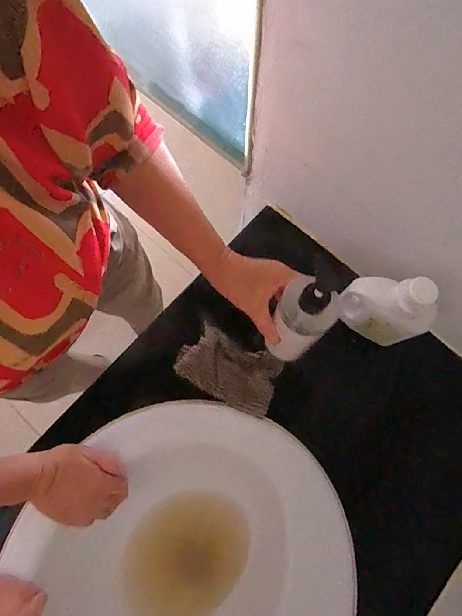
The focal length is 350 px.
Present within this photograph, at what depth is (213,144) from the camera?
0.607m

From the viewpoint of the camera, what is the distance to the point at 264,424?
0.536m

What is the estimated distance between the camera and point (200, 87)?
513 mm

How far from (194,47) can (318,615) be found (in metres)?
0.770

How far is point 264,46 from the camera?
0.386m

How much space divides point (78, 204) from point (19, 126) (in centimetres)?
9.2

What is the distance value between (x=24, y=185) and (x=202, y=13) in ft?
1.138

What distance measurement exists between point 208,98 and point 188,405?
46.5 cm

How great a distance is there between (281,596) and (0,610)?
0.367m

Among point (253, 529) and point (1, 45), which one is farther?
point (253, 529)

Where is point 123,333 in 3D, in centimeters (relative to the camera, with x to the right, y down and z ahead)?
(-39.2, 9.5, 127.5)

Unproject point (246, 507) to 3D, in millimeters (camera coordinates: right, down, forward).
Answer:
(24, 314, 551)

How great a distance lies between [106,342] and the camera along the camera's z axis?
1.260 m

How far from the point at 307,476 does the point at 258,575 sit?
0.531 ft

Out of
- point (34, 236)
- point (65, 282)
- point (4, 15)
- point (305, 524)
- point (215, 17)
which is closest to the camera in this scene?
point (4, 15)

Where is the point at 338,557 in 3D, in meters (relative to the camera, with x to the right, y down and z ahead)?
(0.150, 0.346, 0.486)

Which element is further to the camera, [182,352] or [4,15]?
[182,352]

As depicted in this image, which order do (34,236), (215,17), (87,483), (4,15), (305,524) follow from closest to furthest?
(4,15) < (34,236) < (215,17) < (87,483) < (305,524)

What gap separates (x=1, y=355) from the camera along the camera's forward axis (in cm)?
26.6

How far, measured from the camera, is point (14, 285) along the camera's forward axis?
243 mm

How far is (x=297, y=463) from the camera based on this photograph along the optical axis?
1.724 feet

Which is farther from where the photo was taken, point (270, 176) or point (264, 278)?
point (270, 176)

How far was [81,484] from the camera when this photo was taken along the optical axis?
46.4cm
